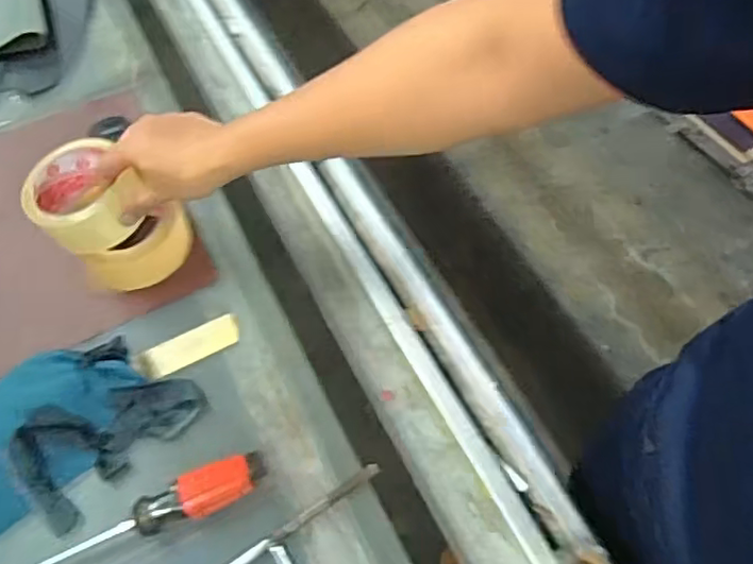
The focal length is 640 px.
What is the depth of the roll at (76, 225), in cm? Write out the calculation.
Endpoints: (58, 147), (93, 255)
Actual size ≈ 10.4 cm
Size in pixels = √((93 - 58)² + (255 - 147)²) = 114 px
Depth = focal length × actual size / size in pixels = 640 × 10.4 / 114 = 58.4 cm
